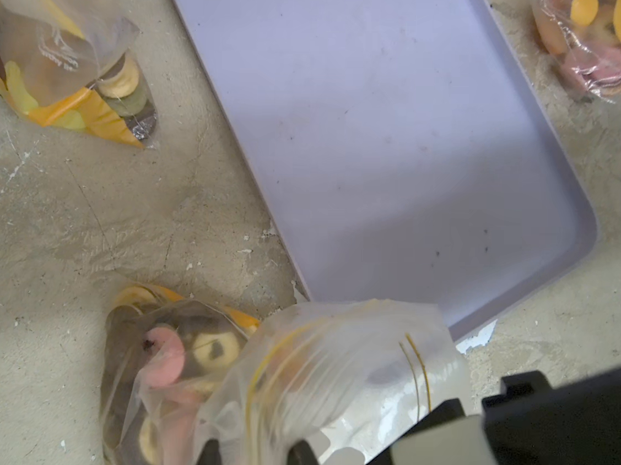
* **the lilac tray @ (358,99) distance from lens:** 323 mm
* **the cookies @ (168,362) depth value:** 193 mm
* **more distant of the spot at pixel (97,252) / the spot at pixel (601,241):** the spot at pixel (601,241)
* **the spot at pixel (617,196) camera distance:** 400 mm
